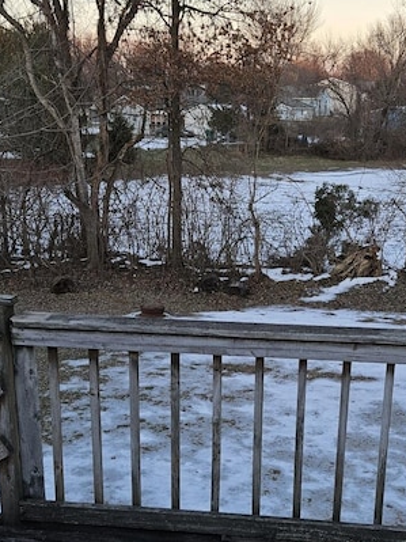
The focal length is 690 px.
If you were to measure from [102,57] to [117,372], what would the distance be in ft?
17.6

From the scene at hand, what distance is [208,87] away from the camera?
9988 mm

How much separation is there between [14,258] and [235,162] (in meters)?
3.68

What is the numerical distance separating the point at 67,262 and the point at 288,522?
874cm

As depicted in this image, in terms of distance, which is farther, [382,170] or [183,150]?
[382,170]

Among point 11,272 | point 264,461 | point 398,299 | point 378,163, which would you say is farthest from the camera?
point 378,163

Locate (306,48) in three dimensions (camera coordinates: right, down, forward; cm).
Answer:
(155, -328, 1053)

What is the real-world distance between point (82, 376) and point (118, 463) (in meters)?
2.07

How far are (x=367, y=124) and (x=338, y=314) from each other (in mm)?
5032

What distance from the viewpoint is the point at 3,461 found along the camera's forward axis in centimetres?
274

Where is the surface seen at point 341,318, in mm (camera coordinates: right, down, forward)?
(1669, 570, 8215)

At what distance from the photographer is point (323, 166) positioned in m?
14.3

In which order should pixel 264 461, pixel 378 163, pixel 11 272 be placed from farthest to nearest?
pixel 378 163 > pixel 11 272 > pixel 264 461

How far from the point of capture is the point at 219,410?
2641mm

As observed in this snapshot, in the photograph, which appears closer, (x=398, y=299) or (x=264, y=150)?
(x=398, y=299)

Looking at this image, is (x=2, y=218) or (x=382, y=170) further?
(x=382, y=170)

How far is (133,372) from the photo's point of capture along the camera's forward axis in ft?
8.70

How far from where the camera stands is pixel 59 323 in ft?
8.67

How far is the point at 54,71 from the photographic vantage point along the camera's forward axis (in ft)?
34.4

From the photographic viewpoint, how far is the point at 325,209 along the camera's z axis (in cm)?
1103

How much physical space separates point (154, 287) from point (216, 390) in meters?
7.50

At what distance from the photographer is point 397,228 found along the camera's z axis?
36.5 feet

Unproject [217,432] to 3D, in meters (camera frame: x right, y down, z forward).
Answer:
(0.06, 0.62, 2.61)
